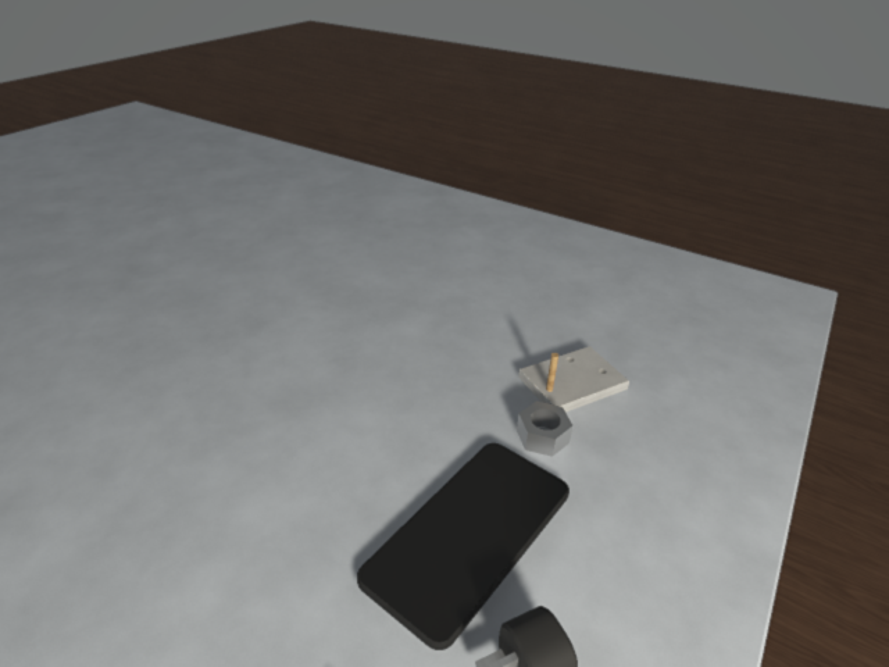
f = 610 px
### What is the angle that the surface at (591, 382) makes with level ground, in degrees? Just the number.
0

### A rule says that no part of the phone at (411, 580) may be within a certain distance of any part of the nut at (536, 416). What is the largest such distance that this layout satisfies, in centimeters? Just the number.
1.2

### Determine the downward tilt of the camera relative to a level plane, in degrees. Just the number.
36

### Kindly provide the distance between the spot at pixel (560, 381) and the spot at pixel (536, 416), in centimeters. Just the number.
5.6

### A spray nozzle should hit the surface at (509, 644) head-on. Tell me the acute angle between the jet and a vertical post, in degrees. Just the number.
88

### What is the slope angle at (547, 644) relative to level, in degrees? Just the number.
6

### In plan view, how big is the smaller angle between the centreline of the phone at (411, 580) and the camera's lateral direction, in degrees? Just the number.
51

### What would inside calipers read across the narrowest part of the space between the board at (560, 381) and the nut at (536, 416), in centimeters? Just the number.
0.8

